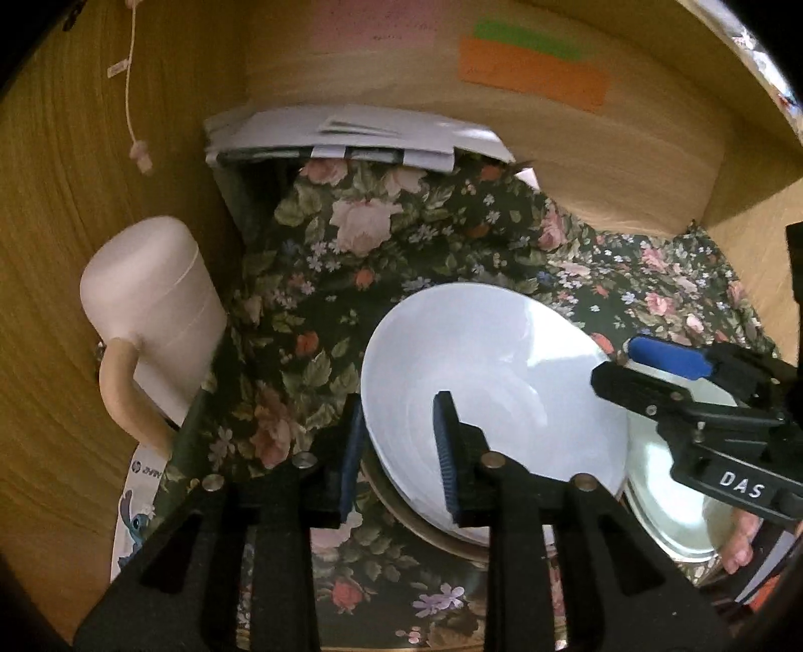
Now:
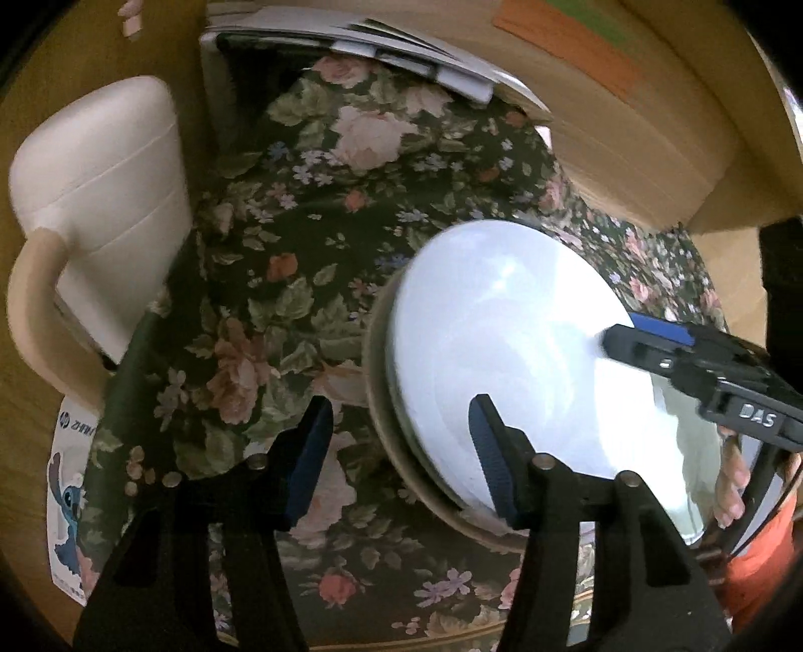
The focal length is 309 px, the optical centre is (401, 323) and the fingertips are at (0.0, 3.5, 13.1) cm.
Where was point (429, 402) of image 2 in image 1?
[405, 438]
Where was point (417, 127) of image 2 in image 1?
[401, 206]
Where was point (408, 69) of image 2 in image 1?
[377, 160]
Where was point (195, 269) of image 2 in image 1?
[234, 355]
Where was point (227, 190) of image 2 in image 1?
[255, 284]
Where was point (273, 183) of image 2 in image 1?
[292, 274]
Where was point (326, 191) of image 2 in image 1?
[337, 274]
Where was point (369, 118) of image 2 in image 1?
[358, 208]
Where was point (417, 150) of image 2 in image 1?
[406, 226]
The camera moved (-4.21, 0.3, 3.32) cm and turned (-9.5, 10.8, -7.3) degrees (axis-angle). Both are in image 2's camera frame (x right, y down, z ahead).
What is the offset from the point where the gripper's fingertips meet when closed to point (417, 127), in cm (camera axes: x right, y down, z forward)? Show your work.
Match in image 1: (401, 206)
Lens distortion: noticeable, but triangulation still works here
Without the rotation = (401, 206) rotated by (9.5, -10.8, 7.3) degrees = (360, 138)
Disparity in x = 360 − 417 = -57 px
Pixels from centre = 360 − 401 = -41 px
Depth = (focal length × move right − pixels from centre × move ahead) / disparity = (309 × (-4.21) − (-41) × 3.32) / (-57) = (-1300.89 − (-136.12)) / (-57) = -1164.77 / (-57) = 20.4 cm
Right of the camera ≈ 1.2 cm
Down from the camera ≈ -15.2 cm
From the fingertips = (right, down, depth) − fingertips = (1.2, -15.2, 20.4) − (0.0, 3.5, 13.1) = (1.2, -18.7, 7.3) cm
Would closing now pinch that exact spot? no
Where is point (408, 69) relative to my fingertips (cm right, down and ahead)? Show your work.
Match in image 1: (377, 160)
Lens distortion: noticeable, but triangulation still works here
Without the rotation = (377, 160) rotated by (9.5, -10.8, 7.3) degrees = (338, 75)
Disparity in x = 338 − 408 = -70 px
Pixels from centre = 338 − 401 = -63 px
Depth = (focal length × move right − pixels from centre × move ahead) / disparity = (309 × (-4.21) − (-63) × 3.32) / (-70) = (-1300.89 − (-209.16)) / (-70) = -1091.73 / (-70) = 15.6 cm
Right of the camera ≈ 0.5 cm
Down from the camera ≈ -17.1 cm
From the fingertips = (right, down, depth) − fingertips = (0.5, -17.1, 15.6) − (0.0, 3.5, 13.1) = (0.5, -20.6, 2.5) cm
Would closing now pinch that exact spot? no
